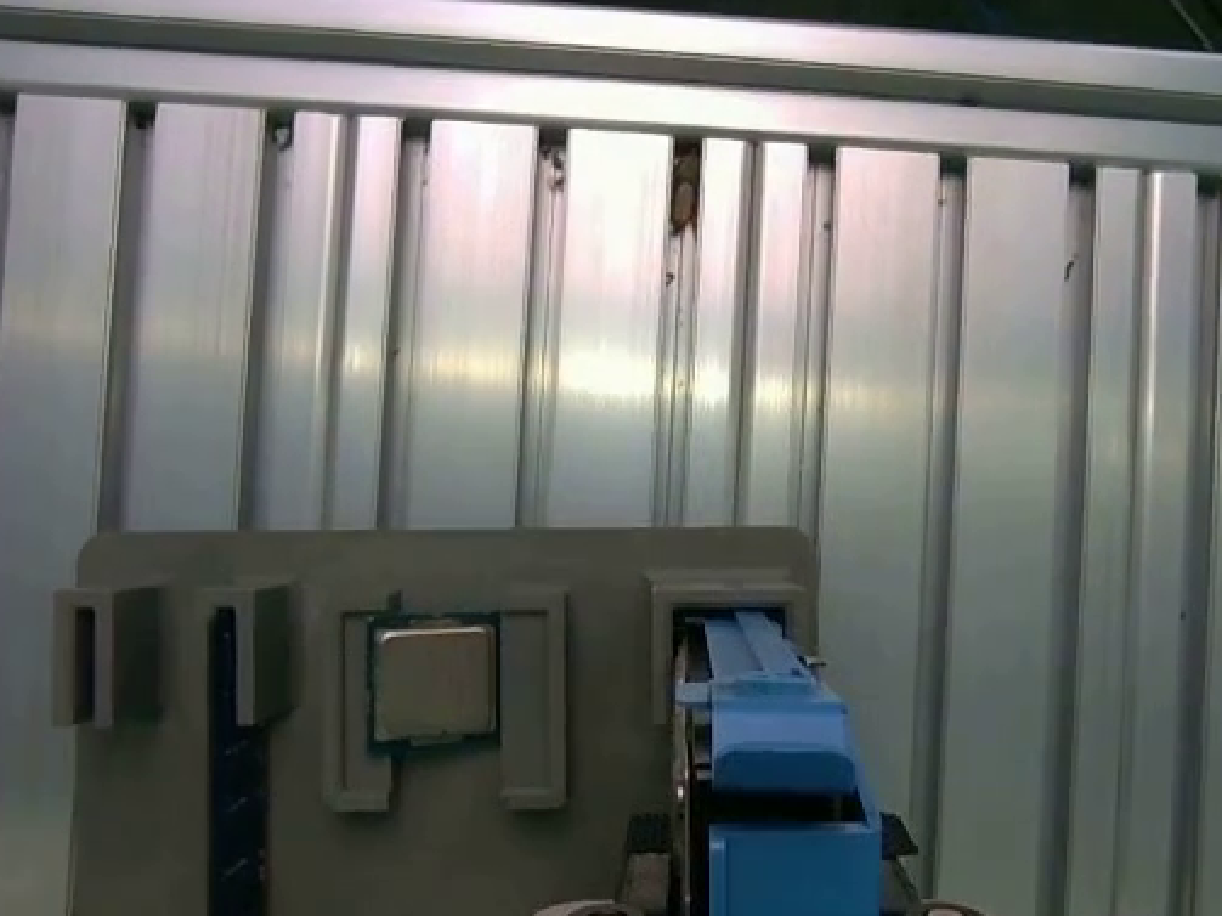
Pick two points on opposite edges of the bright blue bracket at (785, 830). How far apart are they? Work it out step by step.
Actual size: about 2.0 cm
Endpoints: (710, 832), (878, 829)
Size in the image = sqrt((878 - 710)^2 + (832 - 829)^2) = 168 px
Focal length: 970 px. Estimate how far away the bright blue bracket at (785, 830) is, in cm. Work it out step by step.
Depth = focal length * actual size / size in the image = 970 * 2.0 / 168 = 11.5 cm
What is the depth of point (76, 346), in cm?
27.7
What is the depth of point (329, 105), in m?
0.28
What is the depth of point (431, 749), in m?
0.27
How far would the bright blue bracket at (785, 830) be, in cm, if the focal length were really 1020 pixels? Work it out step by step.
Depth = focal length * actual size / size in the image = 1020 * 2.0 / 168 = 12.1 cm
